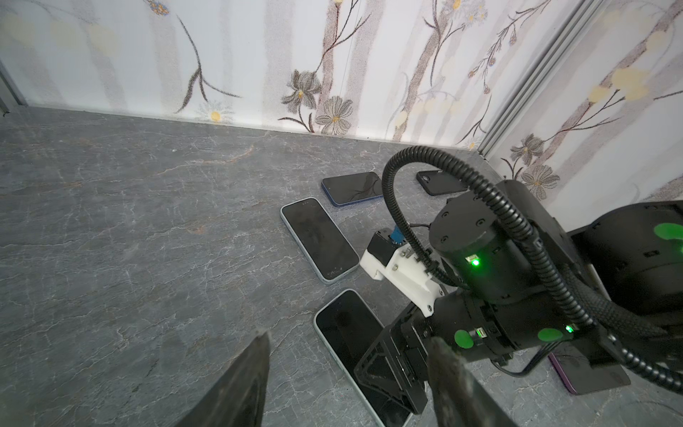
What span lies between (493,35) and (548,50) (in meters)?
0.217

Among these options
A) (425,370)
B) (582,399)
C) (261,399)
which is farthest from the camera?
(582,399)

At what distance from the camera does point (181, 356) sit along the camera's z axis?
0.826ft

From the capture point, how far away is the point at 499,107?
2.678 ft

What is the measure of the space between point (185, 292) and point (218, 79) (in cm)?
41.8

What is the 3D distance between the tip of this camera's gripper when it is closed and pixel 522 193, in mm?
142

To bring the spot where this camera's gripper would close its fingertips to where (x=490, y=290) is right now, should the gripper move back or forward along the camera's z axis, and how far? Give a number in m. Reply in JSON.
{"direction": "forward", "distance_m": 0.063}

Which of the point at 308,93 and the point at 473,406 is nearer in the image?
the point at 473,406

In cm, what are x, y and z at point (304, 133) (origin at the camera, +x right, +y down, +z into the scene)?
(-12.2, -19.4, 64.7)

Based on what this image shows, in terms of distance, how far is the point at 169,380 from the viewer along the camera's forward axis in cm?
23.7

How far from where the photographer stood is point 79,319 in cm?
24.8

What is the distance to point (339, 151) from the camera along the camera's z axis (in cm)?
59.2

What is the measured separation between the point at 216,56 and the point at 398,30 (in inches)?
15.71

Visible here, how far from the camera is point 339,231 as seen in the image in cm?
41.1

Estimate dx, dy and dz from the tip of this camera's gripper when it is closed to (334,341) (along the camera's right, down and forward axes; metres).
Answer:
(-0.018, 0.101, 0.204)

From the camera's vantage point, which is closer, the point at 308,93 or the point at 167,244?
the point at 167,244

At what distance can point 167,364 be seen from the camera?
0.244 m

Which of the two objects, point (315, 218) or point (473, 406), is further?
point (315, 218)

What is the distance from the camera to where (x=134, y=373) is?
233mm

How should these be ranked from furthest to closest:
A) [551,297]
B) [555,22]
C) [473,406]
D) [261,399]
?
[555,22]
[551,297]
[261,399]
[473,406]

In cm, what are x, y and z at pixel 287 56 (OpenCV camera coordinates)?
(-13.5, -31.1, 51.7)

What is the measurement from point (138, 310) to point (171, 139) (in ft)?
1.022

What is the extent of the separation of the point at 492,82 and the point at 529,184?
1.070 ft

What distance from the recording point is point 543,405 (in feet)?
1.084

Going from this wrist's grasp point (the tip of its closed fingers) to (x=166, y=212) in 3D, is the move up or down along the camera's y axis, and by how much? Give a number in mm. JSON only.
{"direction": "up", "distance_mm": 47}

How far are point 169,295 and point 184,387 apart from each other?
9.9 cm

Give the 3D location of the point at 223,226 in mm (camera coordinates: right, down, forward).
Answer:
(-193, 22, 365)
